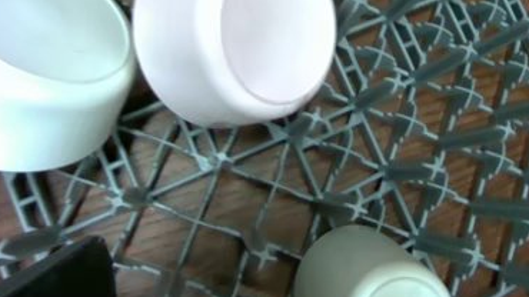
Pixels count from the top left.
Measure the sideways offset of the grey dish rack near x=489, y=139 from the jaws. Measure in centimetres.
Right: 9.8 centimetres.
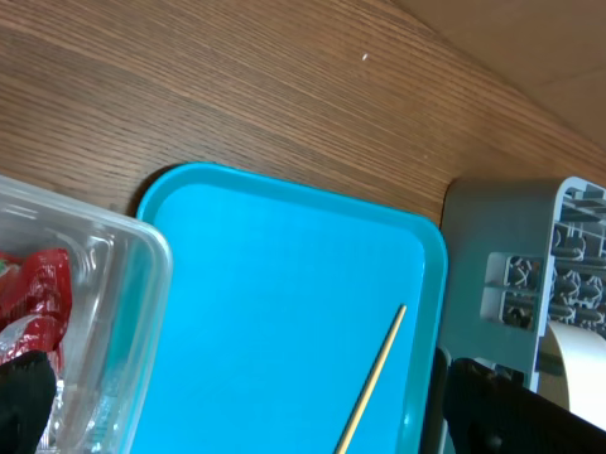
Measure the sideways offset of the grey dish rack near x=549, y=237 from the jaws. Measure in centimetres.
Right: 24.4 centimetres.
